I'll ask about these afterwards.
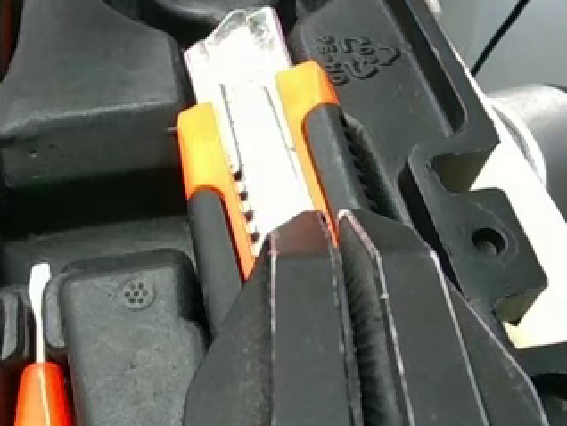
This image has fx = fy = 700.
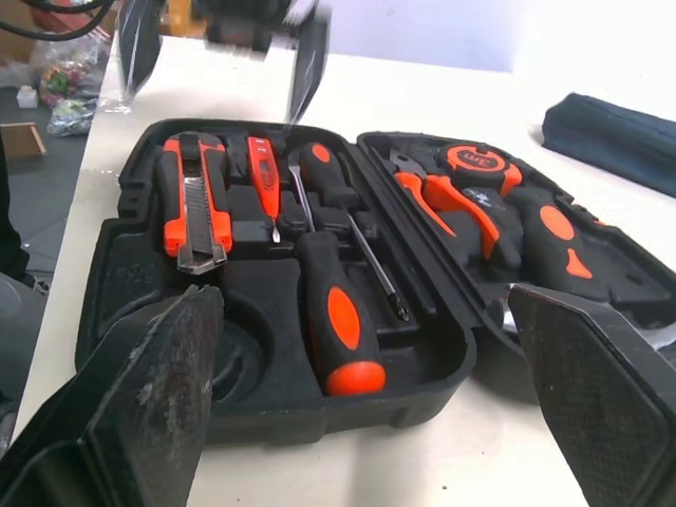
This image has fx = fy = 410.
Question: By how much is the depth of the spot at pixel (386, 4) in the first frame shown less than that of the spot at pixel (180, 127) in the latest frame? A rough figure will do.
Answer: 11 cm

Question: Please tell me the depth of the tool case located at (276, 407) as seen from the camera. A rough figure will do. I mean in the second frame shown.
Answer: 13 cm

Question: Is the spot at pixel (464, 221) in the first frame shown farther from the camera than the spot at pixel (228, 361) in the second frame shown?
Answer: no

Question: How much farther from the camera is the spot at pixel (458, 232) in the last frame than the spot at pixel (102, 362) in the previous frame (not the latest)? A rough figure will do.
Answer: 13 cm

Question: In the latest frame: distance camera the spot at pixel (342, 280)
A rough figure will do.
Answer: 18 cm

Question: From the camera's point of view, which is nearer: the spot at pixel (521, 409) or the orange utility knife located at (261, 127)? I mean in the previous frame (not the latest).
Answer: the spot at pixel (521, 409)

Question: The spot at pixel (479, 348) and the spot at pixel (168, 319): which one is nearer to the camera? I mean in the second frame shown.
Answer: the spot at pixel (168, 319)

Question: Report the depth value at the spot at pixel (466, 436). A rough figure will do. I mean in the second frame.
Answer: 16 cm

